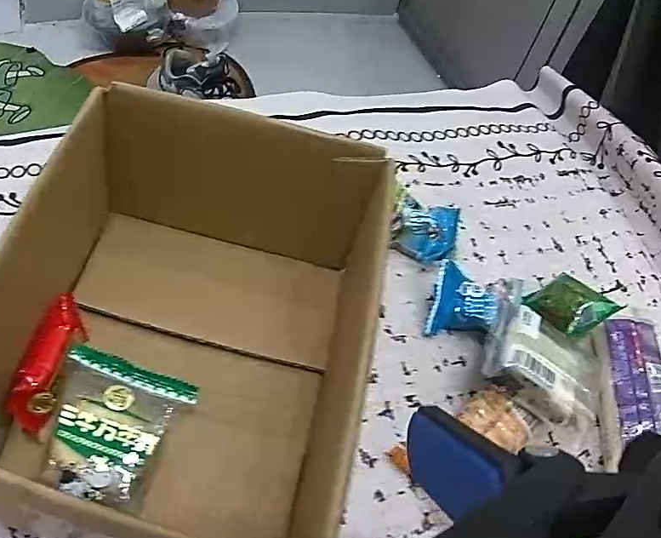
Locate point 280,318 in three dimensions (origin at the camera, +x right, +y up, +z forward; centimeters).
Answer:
(-2.7, -2.6, 33.8)

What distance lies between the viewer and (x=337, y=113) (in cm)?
45.6

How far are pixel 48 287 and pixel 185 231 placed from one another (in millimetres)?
98

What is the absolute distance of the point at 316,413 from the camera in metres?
0.305

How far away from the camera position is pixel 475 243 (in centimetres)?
40.7

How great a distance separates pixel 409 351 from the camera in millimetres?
354

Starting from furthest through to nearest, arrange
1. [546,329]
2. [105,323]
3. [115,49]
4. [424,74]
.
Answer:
[424,74] → [115,49] → [546,329] → [105,323]

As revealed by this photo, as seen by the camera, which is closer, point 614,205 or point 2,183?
point 2,183

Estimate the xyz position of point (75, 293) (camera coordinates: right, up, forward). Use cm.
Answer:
(-13.4, -1.3, 31.6)

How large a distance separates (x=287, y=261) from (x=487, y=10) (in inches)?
43.26

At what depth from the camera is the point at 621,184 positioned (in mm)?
496

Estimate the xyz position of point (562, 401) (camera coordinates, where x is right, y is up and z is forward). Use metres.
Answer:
(0.126, -0.069, 0.318)

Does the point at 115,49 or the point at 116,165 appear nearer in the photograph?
the point at 116,165

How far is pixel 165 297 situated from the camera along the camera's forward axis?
330 millimetres

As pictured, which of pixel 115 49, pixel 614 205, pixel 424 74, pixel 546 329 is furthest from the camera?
pixel 424 74

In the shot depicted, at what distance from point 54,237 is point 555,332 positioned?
27.3cm

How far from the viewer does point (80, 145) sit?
10.99 inches

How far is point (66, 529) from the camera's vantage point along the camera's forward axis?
0.197m

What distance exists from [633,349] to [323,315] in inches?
7.83

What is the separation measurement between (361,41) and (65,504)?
4.541ft

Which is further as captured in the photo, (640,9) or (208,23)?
(208,23)

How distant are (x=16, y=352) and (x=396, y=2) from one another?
4.800 feet

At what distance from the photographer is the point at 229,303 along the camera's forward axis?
1.104 ft
